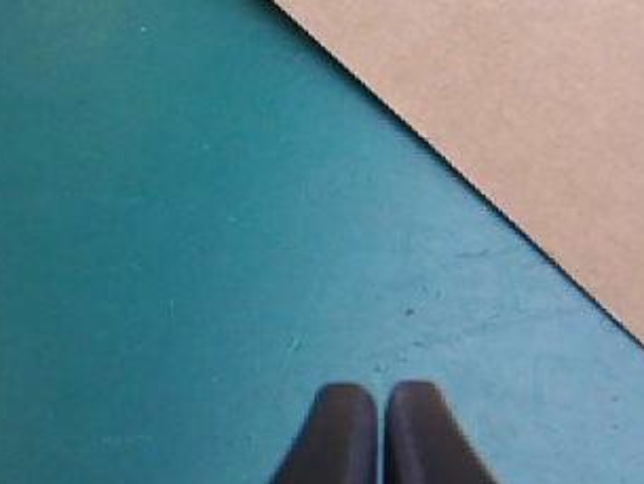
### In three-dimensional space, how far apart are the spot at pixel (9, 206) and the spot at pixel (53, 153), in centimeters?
Somewhere around 2 centimeters.

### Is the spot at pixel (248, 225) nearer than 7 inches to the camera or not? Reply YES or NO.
NO

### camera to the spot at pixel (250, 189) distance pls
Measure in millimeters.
Its depth is about 261 millimeters.

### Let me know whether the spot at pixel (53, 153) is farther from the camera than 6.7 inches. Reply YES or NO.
YES

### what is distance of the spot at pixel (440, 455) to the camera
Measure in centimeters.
Roughly 10 centimeters.

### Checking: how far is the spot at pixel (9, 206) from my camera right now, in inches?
Close to 11 inches.

